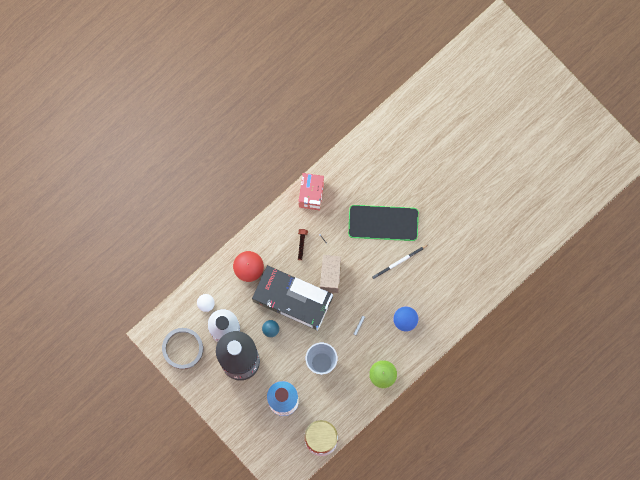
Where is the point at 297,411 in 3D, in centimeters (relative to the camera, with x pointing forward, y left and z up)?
(486.0, 5.1, -38.8)

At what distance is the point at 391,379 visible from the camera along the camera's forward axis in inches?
189.71

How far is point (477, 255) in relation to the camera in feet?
16.11

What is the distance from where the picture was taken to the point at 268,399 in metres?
4.73

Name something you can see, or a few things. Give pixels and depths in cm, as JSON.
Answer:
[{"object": "bottle", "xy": [282, 398], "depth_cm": 467.7}]

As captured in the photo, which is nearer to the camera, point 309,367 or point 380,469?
point 309,367

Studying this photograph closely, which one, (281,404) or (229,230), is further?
(229,230)

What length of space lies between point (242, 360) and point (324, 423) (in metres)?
0.26

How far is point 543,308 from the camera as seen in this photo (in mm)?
5604

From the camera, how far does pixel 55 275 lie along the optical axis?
18.455 feet

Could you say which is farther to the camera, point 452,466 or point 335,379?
point 452,466

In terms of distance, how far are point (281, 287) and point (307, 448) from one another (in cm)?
36.8

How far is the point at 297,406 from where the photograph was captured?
4.85 metres

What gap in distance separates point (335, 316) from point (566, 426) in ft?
3.12

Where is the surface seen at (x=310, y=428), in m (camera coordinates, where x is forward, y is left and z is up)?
(4.744, 0.021, -0.416)

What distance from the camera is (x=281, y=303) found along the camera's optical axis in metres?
4.83

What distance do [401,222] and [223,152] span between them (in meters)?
0.90

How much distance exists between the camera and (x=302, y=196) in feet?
15.91
